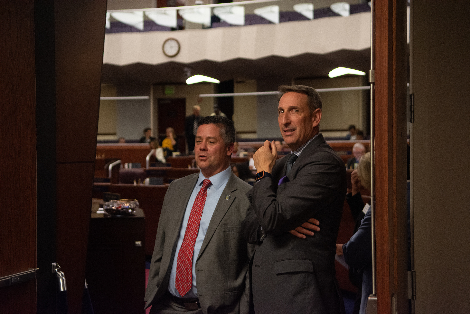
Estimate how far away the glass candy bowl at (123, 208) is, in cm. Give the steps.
Endpoints: (103, 207), (138, 206)
True span ≈ 23.3 cm
Apparent span = √((138 − 103)² + (207 − 206)²) = 35 px
Focal length ≈ 420 px
Distance = focal length × true span / apparent span = 420 × 23.3 / 35 = 279.6 cm
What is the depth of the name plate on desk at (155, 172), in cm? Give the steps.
Endpoints: (146, 173), (166, 173)
True span ≈ 33.4 cm
Apparent span = 166 − 146 = 20 px
Distance = focal length × true span / apparent span = 420 × 33.4 / 20 = 701.4 cm
